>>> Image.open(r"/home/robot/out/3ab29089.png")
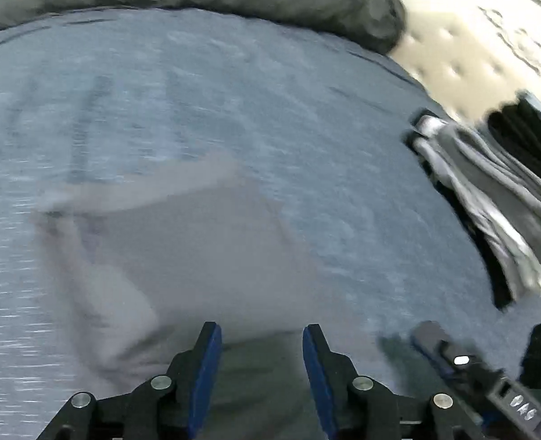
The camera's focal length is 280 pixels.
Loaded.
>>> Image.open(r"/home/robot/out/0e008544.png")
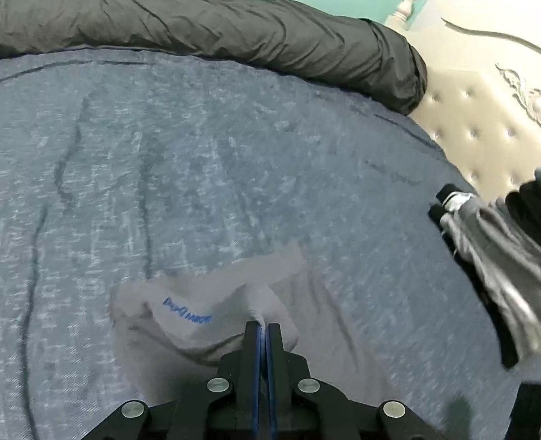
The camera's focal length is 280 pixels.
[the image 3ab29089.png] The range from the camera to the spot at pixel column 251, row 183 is 23.5 centimetres.
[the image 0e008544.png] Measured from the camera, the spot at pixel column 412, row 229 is 41.1 centimetres away.
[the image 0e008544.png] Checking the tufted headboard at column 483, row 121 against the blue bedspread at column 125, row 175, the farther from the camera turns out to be the tufted headboard.
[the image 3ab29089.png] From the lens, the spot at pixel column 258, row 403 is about 13.9 centimetres away.
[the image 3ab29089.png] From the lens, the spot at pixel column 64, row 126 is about 20.1 centimetres away.
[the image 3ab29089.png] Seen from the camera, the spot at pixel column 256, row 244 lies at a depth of 20.2 centimetres.
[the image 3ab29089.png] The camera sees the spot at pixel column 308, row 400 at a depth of 14.8 centimetres.
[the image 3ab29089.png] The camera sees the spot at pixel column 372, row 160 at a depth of 33.7 centimetres.
